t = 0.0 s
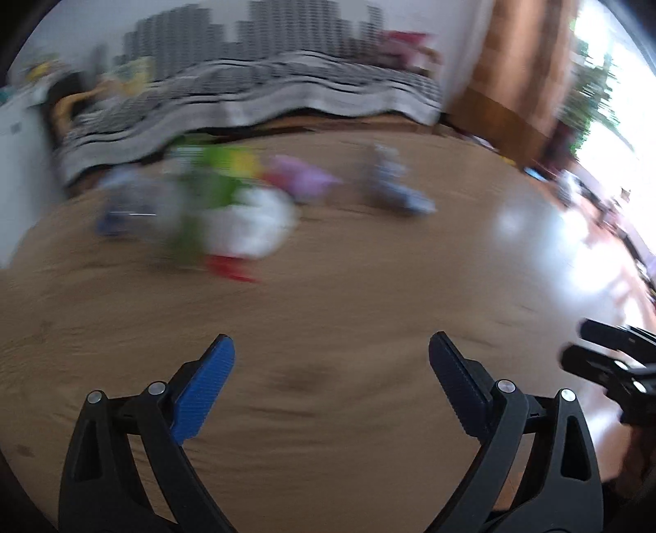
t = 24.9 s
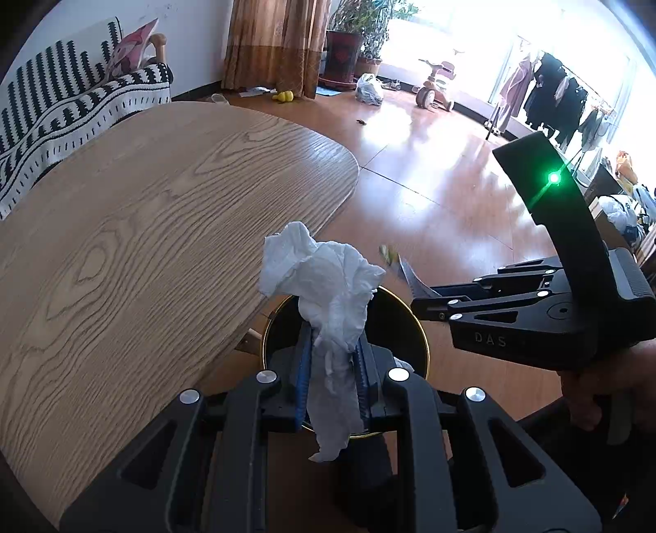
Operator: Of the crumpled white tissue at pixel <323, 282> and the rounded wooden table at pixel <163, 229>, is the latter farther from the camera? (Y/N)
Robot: Y
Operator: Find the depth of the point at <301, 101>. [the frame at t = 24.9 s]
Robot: approx. 62.4 in
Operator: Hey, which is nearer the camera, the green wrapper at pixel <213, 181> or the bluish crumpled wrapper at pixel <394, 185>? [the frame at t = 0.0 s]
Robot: the green wrapper
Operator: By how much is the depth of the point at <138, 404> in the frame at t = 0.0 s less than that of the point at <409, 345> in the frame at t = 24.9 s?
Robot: 13.1 in
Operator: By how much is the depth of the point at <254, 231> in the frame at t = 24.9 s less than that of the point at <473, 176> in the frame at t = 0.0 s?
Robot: 7.4 in
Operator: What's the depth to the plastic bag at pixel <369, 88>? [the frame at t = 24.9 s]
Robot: approx. 66.8 in
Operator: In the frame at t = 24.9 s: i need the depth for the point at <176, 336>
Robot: approx. 5.2 in
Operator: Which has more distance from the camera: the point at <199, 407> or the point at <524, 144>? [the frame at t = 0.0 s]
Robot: the point at <524, 144>
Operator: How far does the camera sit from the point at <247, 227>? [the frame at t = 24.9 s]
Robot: approx. 7.5 in
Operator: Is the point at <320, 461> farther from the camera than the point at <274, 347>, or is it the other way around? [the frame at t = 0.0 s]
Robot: the point at <274, 347>
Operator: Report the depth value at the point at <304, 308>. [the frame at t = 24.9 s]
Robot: approx. 4.4 in
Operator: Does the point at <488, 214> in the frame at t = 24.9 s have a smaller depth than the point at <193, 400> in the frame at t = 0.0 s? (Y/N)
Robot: N
